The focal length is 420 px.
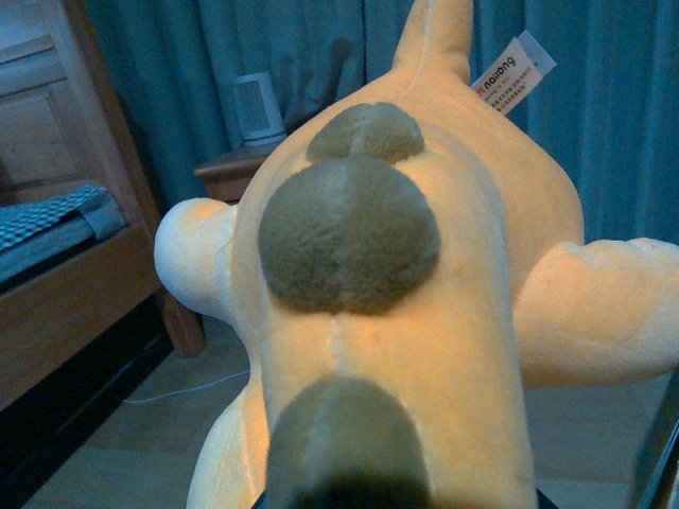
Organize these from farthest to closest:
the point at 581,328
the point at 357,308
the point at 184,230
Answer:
the point at 184,230
the point at 581,328
the point at 357,308

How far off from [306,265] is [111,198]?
1053 millimetres

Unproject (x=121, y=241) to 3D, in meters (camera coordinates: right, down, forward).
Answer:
(-0.487, -0.041, 0.939)

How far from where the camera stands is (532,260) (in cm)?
11.7

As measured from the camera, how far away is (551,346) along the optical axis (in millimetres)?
113

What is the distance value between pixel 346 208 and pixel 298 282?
0.01 meters

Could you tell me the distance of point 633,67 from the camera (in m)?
0.85

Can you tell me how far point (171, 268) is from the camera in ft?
0.49

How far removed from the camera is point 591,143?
3.041 feet

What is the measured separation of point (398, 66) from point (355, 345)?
0.14 meters

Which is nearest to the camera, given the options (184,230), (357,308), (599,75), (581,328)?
(357,308)

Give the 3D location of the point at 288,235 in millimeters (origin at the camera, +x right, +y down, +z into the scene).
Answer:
(-8, -4, 64)

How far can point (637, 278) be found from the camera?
113 mm

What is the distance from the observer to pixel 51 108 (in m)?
0.94

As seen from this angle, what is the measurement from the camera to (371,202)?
0.06 metres

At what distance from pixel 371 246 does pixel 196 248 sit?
10.0cm

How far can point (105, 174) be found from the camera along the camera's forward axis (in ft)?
3.20

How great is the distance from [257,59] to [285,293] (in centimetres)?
110.6

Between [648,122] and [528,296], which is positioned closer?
[528,296]

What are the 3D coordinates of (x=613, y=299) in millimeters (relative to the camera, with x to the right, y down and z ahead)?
(73, 11, 111)

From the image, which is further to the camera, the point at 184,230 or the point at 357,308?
the point at 184,230

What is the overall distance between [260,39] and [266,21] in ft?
0.14

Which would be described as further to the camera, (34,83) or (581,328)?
(34,83)
